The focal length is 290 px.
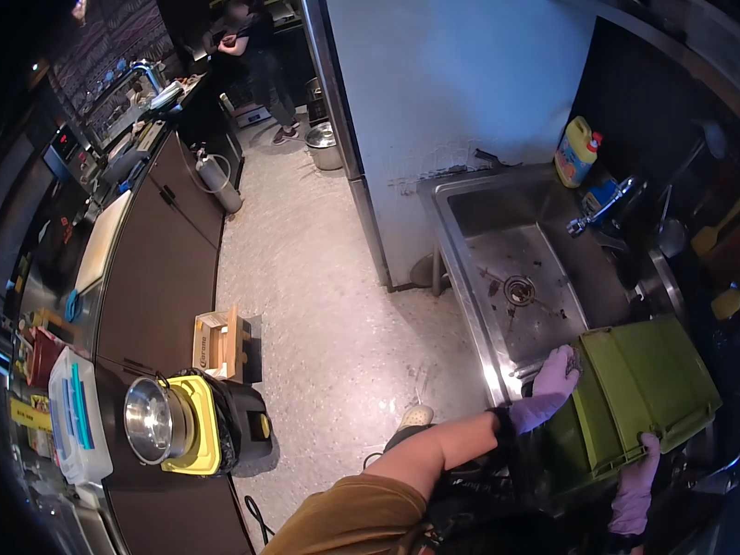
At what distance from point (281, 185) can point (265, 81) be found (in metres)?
0.854

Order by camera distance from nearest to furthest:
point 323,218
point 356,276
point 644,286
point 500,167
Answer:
point 644,286 < point 500,167 < point 356,276 < point 323,218

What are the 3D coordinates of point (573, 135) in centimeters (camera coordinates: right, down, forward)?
(58.0, -43.1, 60.1)

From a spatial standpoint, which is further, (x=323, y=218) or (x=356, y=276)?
(x=323, y=218)

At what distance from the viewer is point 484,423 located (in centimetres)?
33.4

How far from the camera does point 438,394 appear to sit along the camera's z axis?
1.217 m

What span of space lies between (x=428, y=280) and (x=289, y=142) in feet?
5.571

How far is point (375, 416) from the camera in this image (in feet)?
4.047

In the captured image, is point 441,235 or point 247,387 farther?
point 247,387

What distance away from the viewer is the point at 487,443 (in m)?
0.319

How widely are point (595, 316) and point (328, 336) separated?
1.194 m

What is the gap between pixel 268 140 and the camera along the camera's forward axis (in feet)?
7.830

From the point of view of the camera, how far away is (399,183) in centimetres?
80.3

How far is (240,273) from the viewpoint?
168.8cm

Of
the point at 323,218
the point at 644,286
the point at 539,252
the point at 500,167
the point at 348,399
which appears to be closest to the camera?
the point at 644,286

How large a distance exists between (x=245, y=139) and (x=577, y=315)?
302.7cm

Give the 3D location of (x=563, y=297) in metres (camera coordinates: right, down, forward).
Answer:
(0.659, 0.066, 0.810)

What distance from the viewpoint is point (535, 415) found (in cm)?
34.9

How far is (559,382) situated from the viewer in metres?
0.380

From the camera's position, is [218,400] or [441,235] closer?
[441,235]

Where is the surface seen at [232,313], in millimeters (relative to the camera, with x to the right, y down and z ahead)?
(-668, 168, 1253)

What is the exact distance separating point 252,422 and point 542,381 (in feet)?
4.176

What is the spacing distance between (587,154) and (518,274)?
0.477 meters
